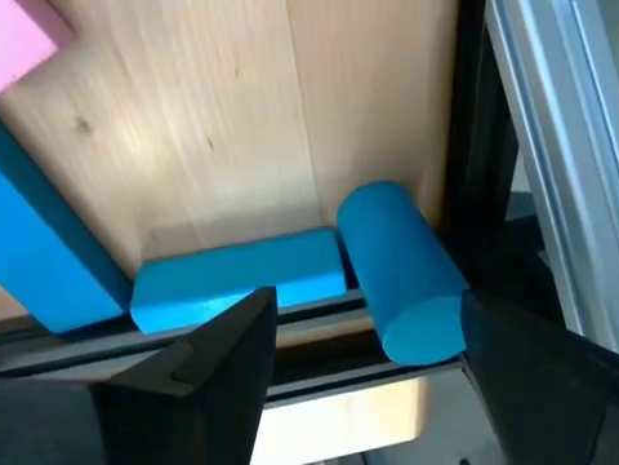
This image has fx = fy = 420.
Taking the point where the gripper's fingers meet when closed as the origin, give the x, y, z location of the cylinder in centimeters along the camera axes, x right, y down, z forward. (1.4, -0.9, 1.6)
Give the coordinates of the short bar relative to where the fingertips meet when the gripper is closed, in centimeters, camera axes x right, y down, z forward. (-4.1, -0.5, 4.6)
